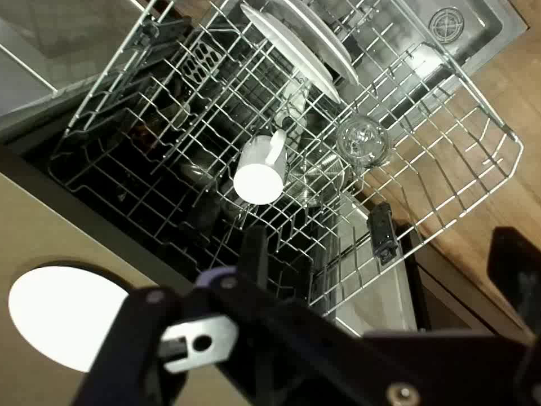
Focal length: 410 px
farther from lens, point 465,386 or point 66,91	Point 66,91.
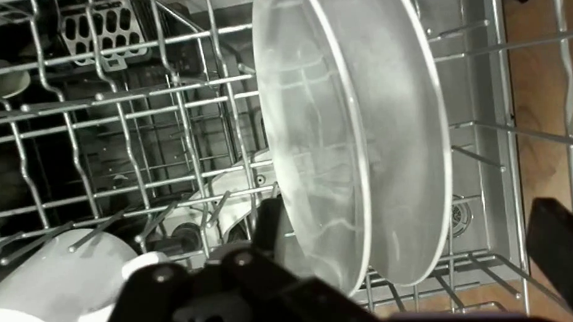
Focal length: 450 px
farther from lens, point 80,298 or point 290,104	Point 290,104.
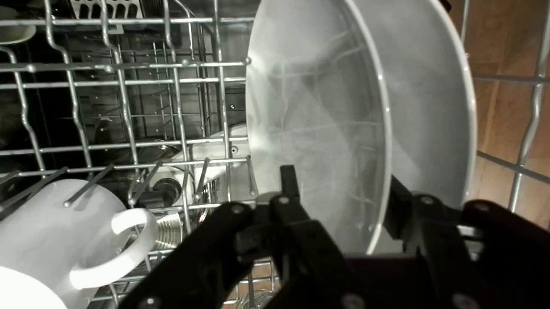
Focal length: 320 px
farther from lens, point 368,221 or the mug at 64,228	The mug at 64,228.
